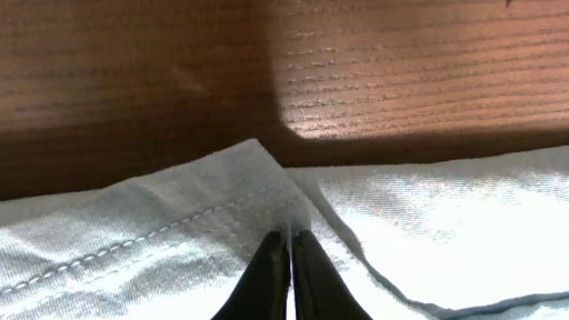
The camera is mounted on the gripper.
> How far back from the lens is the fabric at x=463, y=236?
113 millimeters.
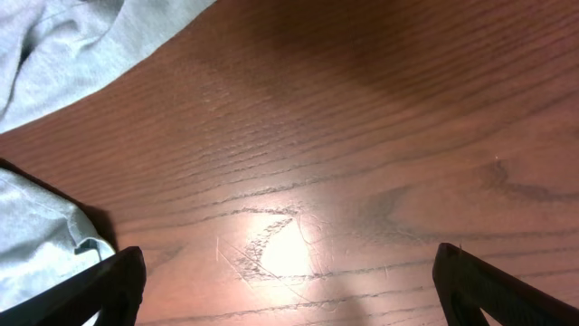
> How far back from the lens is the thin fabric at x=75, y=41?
184 millimeters.
